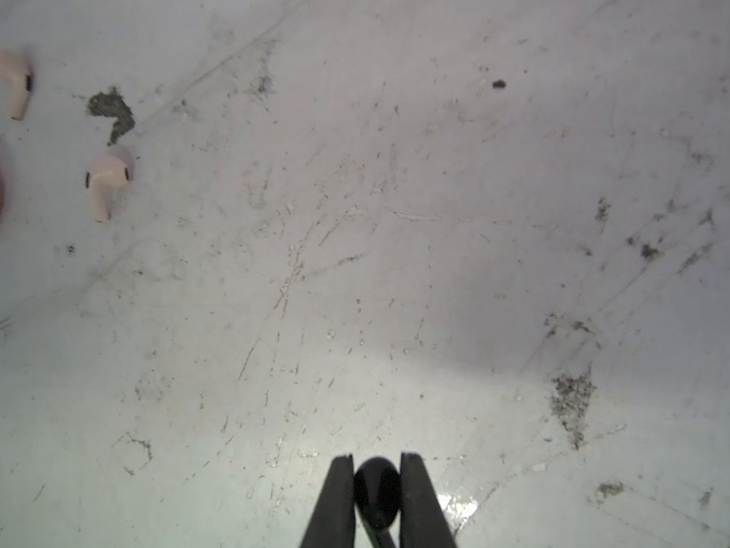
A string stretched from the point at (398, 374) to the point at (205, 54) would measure 0.17m.
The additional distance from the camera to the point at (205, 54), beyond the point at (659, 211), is 0.05m.
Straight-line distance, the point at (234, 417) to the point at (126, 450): 0.07m.
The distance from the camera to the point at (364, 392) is 0.15m.
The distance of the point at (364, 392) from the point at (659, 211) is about 0.13m.
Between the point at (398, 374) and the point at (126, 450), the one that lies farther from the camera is the point at (126, 450).
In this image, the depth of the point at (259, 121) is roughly 0.16m.
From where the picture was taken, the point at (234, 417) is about 0.17m away.
